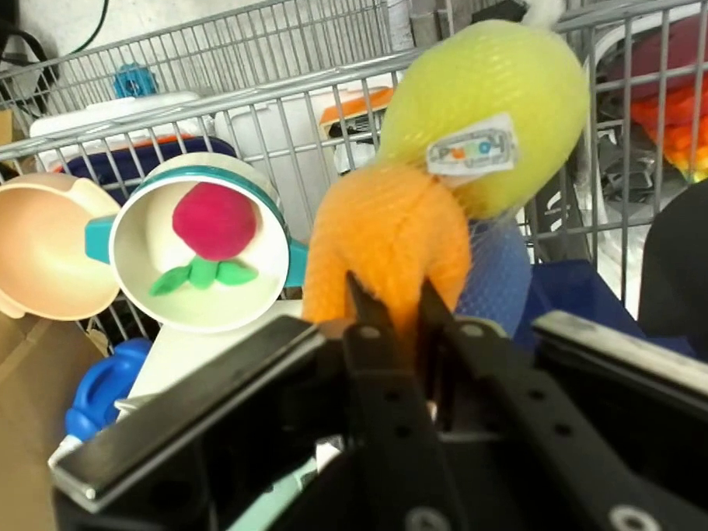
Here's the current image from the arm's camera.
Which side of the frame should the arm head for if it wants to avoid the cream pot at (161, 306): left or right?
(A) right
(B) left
(A)
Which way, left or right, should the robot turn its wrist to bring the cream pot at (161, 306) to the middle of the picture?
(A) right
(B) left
(B)
